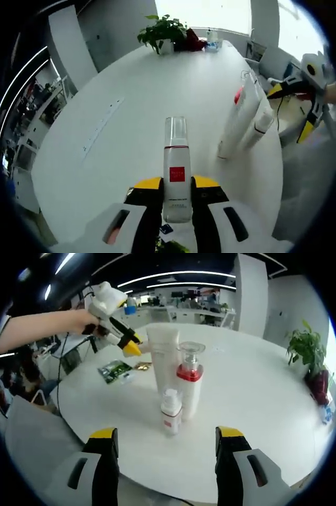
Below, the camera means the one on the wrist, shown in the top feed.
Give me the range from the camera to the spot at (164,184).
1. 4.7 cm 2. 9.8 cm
2
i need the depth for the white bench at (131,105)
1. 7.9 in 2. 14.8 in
2
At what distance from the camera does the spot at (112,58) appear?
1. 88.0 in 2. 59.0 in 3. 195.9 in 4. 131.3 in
1
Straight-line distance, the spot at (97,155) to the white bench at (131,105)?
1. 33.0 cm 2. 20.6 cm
2
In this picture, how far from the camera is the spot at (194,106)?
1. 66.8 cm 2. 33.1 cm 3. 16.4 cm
2
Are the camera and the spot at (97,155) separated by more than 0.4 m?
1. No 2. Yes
1
